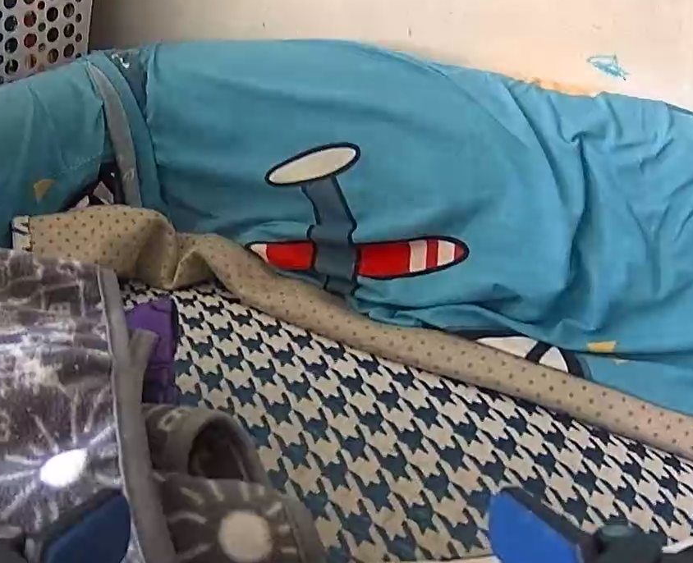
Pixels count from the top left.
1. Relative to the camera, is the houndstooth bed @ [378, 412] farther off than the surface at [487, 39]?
No
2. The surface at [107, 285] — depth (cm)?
25.5
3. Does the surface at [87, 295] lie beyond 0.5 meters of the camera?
No
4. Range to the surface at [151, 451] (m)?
0.205
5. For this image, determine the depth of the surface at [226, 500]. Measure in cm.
18.2
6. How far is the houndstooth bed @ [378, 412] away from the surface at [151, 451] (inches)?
6.3
